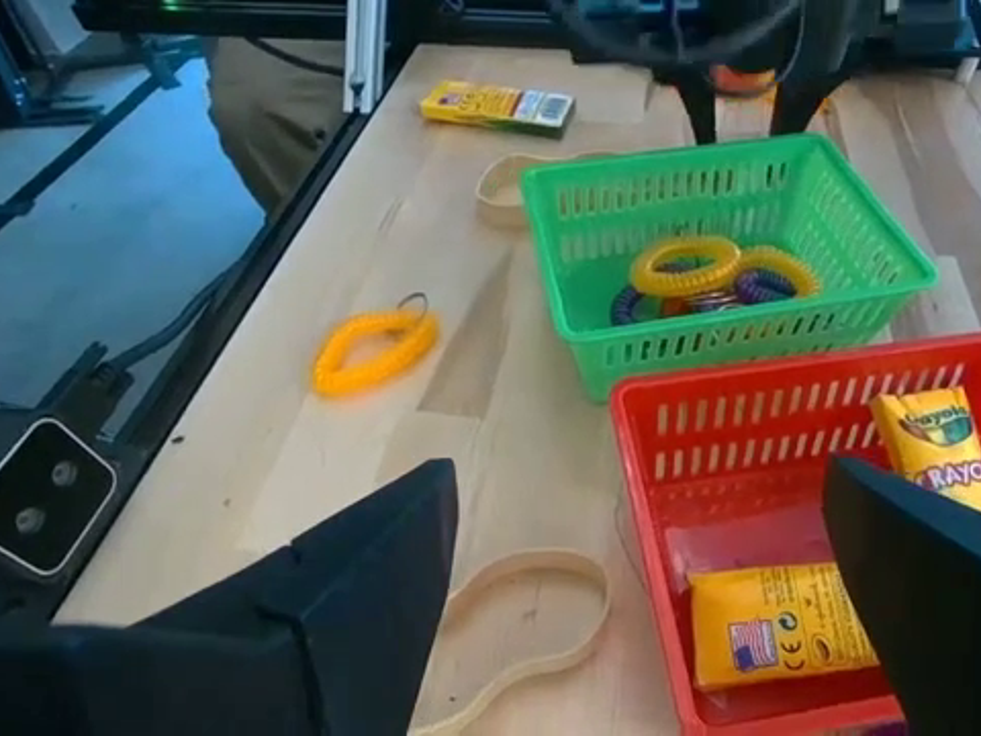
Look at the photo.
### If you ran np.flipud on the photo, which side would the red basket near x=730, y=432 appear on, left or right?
right

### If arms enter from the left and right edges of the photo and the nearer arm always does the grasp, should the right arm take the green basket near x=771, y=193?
yes

